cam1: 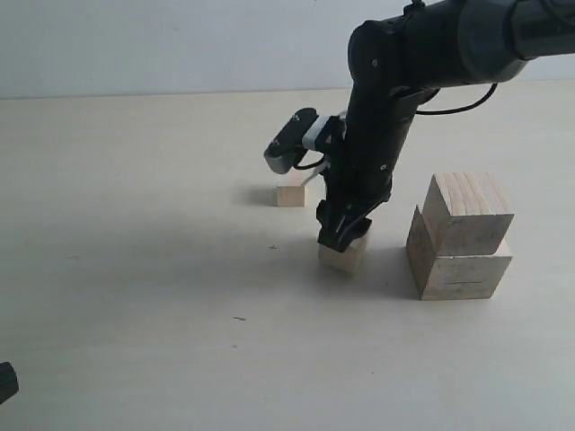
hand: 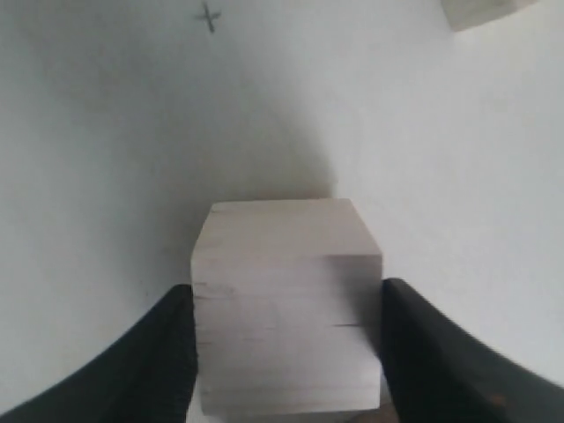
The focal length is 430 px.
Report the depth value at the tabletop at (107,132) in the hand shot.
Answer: Somewhere near 15.8 centimeters.
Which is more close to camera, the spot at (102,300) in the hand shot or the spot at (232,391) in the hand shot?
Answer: The spot at (232,391) in the hand shot is the nearer one.
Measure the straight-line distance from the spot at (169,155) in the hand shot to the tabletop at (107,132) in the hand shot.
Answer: approx 2.3 centimeters
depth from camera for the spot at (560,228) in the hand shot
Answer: Roughly 17.4 centimeters from the viewpoint.
